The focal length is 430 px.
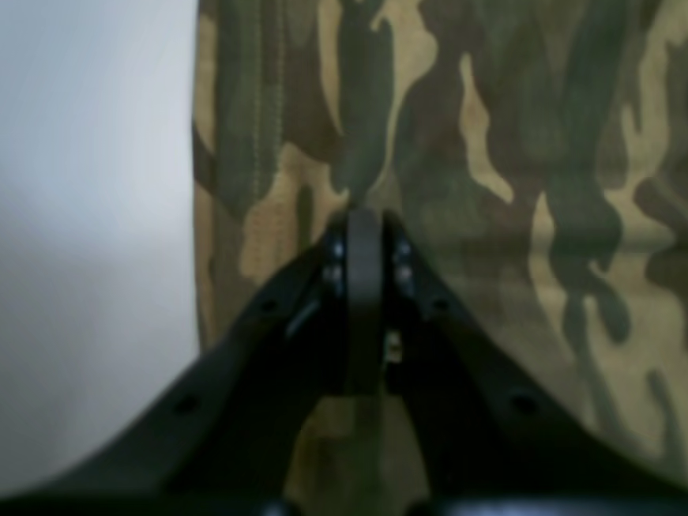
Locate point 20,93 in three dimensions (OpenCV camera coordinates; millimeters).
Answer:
(-92, -47, 125)

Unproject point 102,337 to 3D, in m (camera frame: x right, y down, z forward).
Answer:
(-0.067, 0.022, 0.121)

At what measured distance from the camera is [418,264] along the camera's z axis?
0.096 meters

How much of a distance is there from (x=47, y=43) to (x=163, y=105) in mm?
37

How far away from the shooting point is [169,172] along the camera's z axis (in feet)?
0.402

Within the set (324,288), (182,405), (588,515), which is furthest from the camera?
(324,288)

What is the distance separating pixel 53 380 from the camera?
124 millimetres

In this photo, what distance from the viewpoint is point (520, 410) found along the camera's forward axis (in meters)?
0.062

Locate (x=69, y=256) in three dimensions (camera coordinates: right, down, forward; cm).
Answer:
(-7.7, 0.0, 12.3)

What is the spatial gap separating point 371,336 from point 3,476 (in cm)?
12.0

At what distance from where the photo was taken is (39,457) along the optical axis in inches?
4.93

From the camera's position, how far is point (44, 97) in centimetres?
12.4

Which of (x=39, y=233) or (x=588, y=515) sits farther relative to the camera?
(x=39, y=233)

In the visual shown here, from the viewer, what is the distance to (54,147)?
0.124 metres

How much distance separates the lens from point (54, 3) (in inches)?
4.83

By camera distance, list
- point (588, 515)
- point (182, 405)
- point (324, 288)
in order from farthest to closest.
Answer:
1. point (324, 288)
2. point (182, 405)
3. point (588, 515)

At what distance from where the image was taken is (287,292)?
0.090 meters

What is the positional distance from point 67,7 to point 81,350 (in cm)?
9.6

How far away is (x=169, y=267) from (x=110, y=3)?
0.242ft

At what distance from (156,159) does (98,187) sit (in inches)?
0.70

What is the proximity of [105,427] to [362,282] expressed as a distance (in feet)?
0.281

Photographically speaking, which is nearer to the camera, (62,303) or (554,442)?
(554,442)

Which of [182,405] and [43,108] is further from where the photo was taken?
[43,108]
